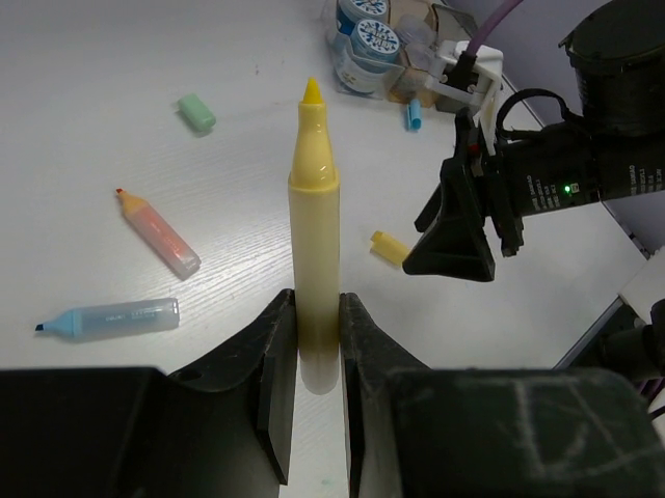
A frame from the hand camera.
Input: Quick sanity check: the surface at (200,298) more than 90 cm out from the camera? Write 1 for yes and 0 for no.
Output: 0
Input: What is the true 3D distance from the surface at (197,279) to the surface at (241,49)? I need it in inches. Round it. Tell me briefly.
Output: From the surface at (197,279) to the surface at (241,49) it is 12 in.
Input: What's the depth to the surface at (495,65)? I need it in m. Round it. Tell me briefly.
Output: The camera sees the surface at (495,65) at a depth of 0.25 m.
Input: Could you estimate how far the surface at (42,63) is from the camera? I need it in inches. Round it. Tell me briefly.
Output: The distance between the lens and the surface at (42,63) is 16 in.
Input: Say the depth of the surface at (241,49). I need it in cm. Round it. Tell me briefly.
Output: The surface at (241,49) appears at a camera distance of 51 cm.
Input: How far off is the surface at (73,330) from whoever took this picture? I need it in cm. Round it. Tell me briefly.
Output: From where the picture was taken, the surface at (73,330) is about 31 cm away.
